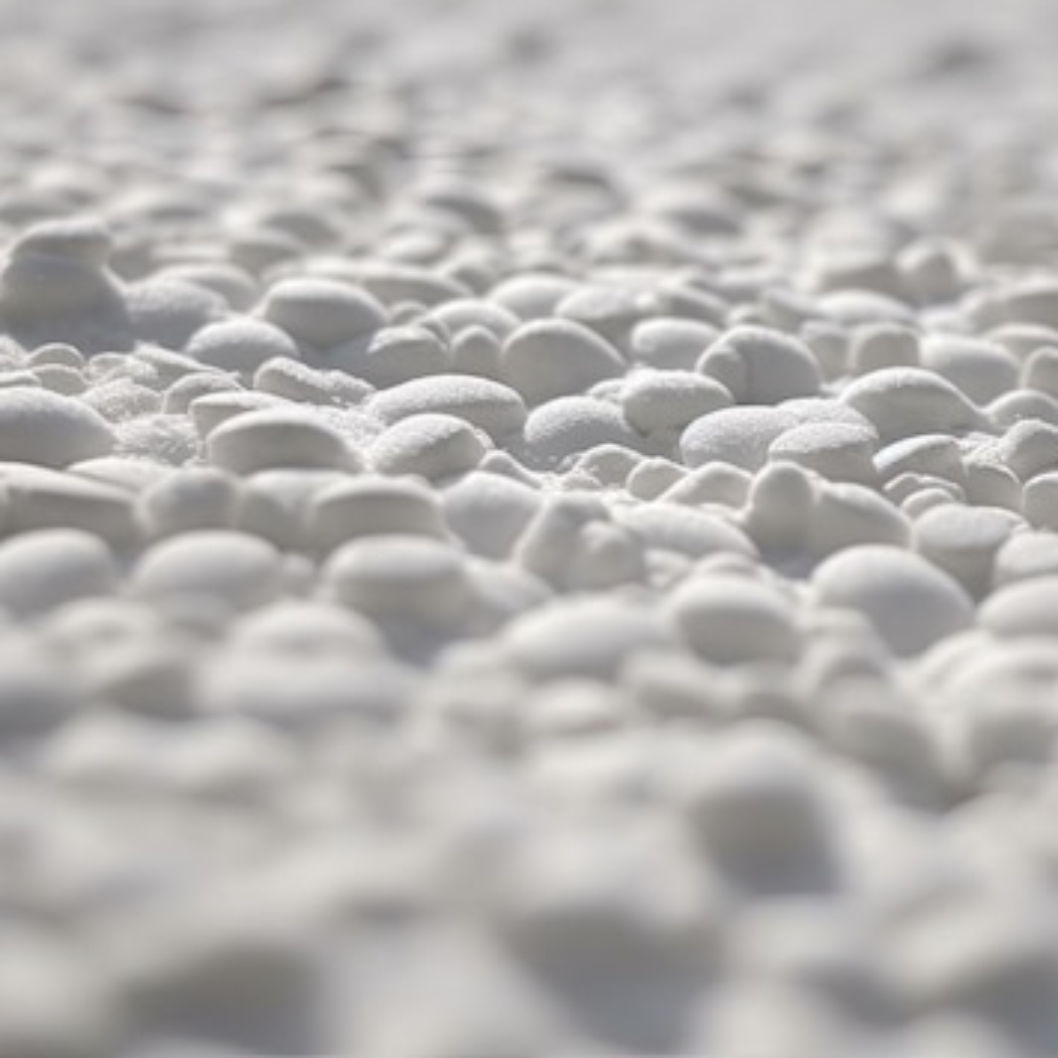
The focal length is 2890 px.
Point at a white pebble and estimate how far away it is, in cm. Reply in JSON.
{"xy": [28, 427], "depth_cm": 36.3}
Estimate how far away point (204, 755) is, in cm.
29.6
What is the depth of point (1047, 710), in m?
0.315
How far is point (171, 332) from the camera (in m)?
0.414
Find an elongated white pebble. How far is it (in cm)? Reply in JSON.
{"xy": [585, 639], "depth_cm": 32.1}
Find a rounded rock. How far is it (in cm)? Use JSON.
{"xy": [895, 594], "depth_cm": 33.9}
